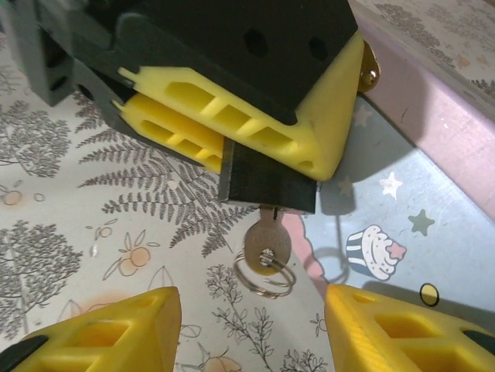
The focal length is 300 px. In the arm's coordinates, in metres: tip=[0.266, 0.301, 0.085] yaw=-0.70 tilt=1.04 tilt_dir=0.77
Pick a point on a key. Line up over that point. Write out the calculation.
Key: at (267, 236)
Spot straight below the gripper: (229, 335)
Error right in the image ≈ 0.007 m
Error up in the image ≈ 0.024 m
Image right, in the arm's axes = (cos(yaw), sin(yaw)) = (cos(-0.70), sin(-0.70)) = (0.765, -0.644)
Image up, in the arm's axes = (-sin(yaw), cos(yaw)) = (0.644, 0.765)
Move = error right × image right + error up × image up = 0.007 × (0.765, -0.644) + 0.024 × (0.644, 0.765) = (0.021, 0.014) m
Goal = tip + move = (0.266, 0.301) + (0.021, 0.014) = (0.287, 0.315) m
Distance to move = √(0.021² + 0.014²) = 0.025 m
Lined up before moving (within 0.02 m)? 0.025 ≥ 0.02, so no
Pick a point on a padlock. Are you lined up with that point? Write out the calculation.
Padlock: at (267, 185)
Spot straight below the gripper: (229, 335)
Error right in the image ≈ 0.001 m
Error up in the image ≈ 0.025 m
Image right, in the arm's axes = (cos(yaw), sin(yaw)) = (cos(-0.70), sin(-0.70)) = (0.765, -0.644)
Image up, in the arm's axes = (-sin(yaw), cos(yaw)) = (0.644, 0.765)
Move = error right × image right + error up × image up = 0.001 × (0.765, -0.644) + 0.025 × (0.644, 0.765) = (0.017, 0.018) m
Goal = tip + move = (0.266, 0.301) + (0.017, 0.018) = (0.283, 0.319) m
Distance to move = √(0.017² + 0.018²) = 0.025 m
Lined up (within 0.02 m)? 0.025 ≥ 0.02, so no
